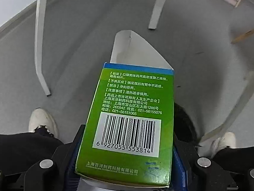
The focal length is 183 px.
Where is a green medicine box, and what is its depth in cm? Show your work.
Pixel: (130, 116)
Edge pixels: (86, 122), (172, 128)
Span in pixels = √((172 - 86)² + (128 - 122)²) = 86 px
Real span ≈ 4.5 cm
Depth = focal length · real span / span in pixels = 183 · 4.5 / 86 = 9.6 cm
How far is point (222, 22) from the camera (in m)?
1.188
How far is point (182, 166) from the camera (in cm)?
7.3
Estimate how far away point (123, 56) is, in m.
0.127
